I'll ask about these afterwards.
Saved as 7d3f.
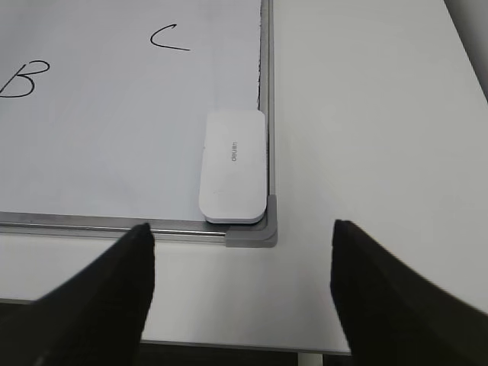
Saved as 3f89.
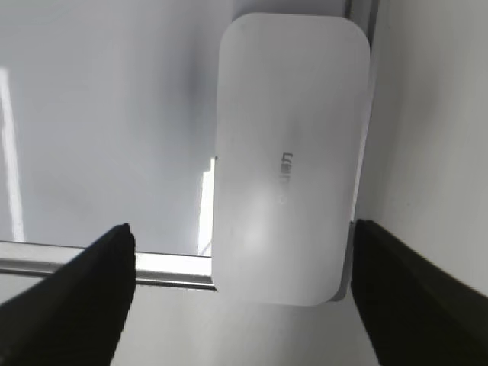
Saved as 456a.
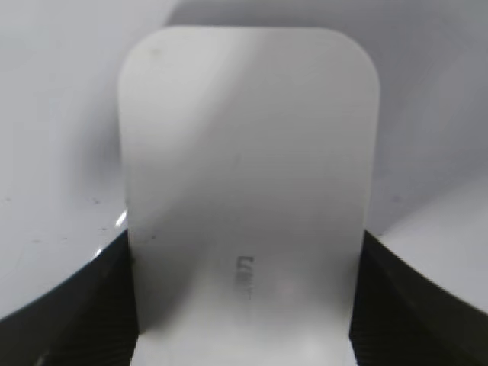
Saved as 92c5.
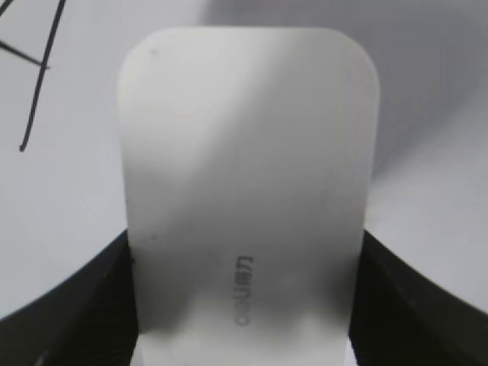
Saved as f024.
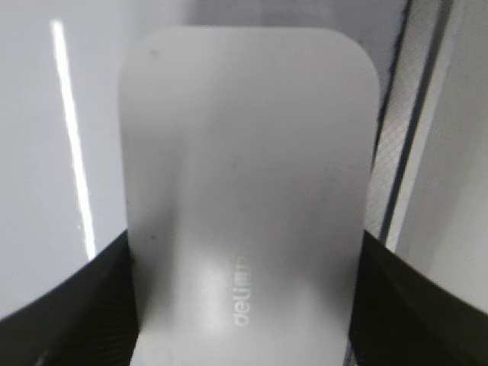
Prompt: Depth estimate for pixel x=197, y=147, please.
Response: 95 millimetres

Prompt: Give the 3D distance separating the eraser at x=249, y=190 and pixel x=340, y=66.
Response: 38 millimetres

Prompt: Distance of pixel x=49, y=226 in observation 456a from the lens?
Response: 150 millimetres

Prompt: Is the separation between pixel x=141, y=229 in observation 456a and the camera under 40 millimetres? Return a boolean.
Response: false

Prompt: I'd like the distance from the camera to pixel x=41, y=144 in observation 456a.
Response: 136 millimetres

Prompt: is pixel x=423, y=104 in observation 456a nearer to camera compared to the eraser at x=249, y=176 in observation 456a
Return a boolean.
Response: false

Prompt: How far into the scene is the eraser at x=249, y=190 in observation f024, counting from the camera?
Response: 97 millimetres

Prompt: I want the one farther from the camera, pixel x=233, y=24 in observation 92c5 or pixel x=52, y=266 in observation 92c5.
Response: pixel x=52, y=266 in observation 92c5

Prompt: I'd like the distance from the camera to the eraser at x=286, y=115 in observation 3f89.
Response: 160 millimetres

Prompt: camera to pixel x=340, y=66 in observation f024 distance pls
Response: 89 millimetres

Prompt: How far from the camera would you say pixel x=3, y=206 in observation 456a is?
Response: 148 millimetres

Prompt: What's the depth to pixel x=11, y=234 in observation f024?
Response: 214 millimetres

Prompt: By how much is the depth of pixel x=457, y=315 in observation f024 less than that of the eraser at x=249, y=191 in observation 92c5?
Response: 28 millimetres

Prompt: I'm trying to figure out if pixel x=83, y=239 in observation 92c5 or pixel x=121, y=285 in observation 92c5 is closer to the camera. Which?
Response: pixel x=121, y=285 in observation 92c5

